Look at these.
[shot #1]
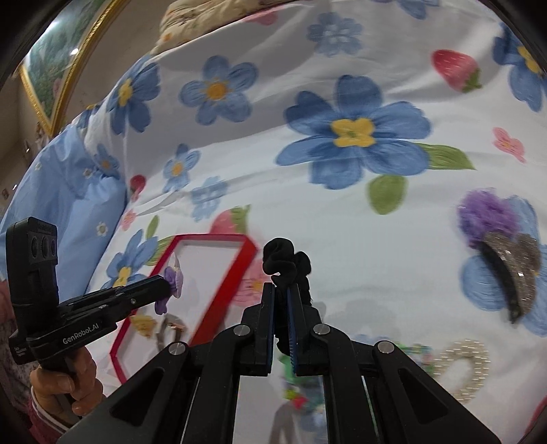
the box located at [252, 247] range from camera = 27.0 cm
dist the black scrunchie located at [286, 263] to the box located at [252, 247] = 14.5 cm
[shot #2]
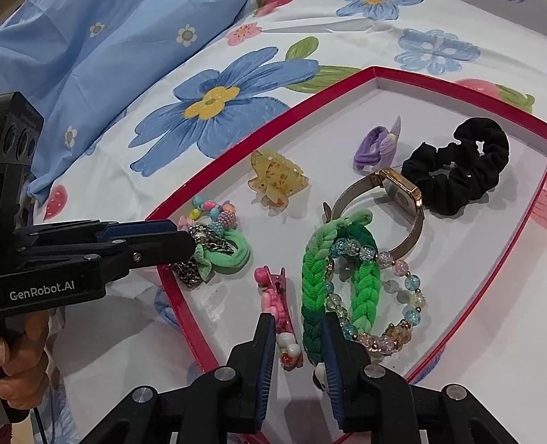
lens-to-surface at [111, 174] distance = 33.0 cm
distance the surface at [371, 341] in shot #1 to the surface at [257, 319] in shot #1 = 11.9 cm
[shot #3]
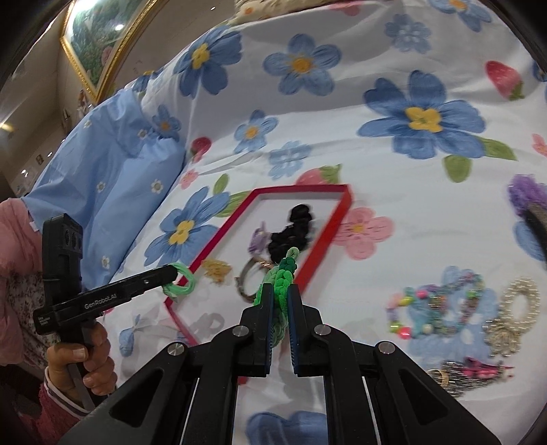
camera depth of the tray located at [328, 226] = 25.2 cm
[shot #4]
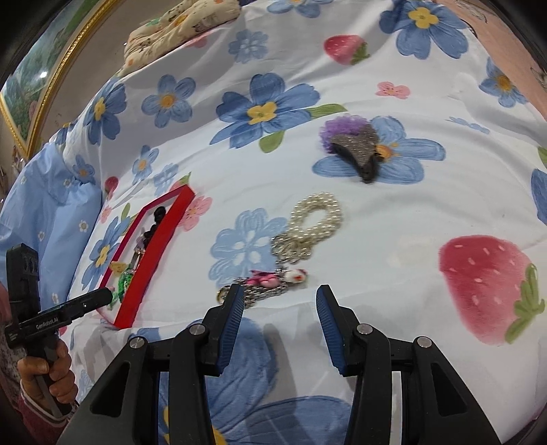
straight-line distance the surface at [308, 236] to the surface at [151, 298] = 23.6 cm
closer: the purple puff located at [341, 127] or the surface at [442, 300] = the surface at [442, 300]
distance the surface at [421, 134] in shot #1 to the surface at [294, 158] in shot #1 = 23.1 cm
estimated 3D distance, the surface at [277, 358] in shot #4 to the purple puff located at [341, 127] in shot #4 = 29.2 cm
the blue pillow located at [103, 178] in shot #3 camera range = 61.9 cm
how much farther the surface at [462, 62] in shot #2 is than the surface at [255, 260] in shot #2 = 5.2 cm
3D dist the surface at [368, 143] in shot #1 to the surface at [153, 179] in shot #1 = 59.4 cm
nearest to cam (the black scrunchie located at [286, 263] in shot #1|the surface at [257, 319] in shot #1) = the surface at [257, 319] in shot #1
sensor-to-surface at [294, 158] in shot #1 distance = 35.5 cm
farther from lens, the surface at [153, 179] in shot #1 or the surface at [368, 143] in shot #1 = the surface at [153, 179] in shot #1
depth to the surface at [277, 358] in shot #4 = 13.3 cm
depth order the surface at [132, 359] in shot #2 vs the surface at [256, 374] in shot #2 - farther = the surface at [132, 359] in shot #2
